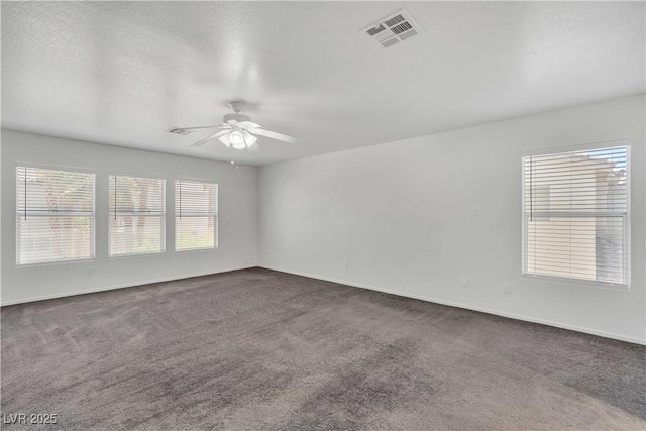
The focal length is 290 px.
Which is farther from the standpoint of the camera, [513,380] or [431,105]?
[431,105]

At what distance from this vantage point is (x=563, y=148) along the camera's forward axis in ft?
11.3

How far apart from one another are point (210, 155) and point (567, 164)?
5.84m

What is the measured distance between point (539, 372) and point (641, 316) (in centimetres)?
154

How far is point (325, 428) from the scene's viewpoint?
1.84 meters

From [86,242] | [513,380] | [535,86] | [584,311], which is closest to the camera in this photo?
[513,380]

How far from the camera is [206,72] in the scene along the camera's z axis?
251cm

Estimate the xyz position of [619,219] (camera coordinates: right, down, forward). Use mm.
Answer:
(3176, 43, 3156)

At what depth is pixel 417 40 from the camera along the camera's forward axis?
6.84ft

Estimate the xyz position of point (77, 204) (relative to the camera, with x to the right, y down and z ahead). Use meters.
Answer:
(-4.08, -0.18, 4.89)

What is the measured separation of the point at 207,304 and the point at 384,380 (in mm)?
3015

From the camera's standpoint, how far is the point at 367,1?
5.58 ft

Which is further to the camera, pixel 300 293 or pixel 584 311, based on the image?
pixel 300 293

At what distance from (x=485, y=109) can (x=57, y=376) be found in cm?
493

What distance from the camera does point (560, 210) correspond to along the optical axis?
3.49 meters

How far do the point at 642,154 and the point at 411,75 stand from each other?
2.61 m

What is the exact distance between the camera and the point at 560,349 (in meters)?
2.90

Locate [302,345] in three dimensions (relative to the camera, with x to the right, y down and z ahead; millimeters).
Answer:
(-211, 1328, 3004)

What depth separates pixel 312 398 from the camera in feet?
7.04

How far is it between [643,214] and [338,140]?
379cm

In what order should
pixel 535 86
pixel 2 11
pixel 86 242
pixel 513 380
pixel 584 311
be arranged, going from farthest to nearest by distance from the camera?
pixel 86 242, pixel 584 311, pixel 535 86, pixel 513 380, pixel 2 11

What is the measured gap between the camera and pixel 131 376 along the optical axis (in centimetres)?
241

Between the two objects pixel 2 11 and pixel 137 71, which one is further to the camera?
pixel 137 71
